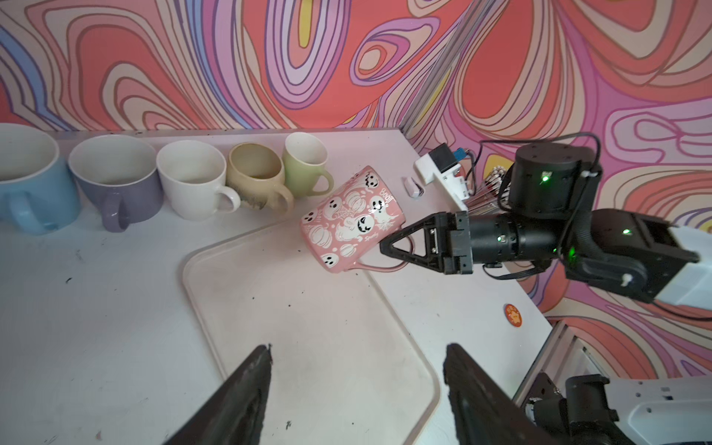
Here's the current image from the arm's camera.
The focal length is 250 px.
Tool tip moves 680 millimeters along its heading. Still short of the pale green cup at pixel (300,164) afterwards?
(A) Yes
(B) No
B
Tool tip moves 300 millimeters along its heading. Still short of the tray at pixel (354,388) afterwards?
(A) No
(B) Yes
A
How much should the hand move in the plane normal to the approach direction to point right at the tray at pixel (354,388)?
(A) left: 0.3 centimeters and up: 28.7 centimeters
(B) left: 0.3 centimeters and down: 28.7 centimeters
B
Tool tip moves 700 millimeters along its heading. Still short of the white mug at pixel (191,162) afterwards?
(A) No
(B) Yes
A
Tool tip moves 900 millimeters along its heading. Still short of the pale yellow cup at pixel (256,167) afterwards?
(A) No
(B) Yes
A
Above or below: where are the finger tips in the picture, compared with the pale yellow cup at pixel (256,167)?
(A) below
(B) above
A
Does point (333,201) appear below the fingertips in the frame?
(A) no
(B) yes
A
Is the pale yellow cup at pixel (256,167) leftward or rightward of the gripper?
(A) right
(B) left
B
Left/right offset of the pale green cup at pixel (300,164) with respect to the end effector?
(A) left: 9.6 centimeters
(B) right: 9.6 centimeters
A
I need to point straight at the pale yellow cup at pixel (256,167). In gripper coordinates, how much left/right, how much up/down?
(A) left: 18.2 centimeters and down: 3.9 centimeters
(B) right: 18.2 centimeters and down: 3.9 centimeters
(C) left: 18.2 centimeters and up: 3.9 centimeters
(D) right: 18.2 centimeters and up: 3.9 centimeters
A
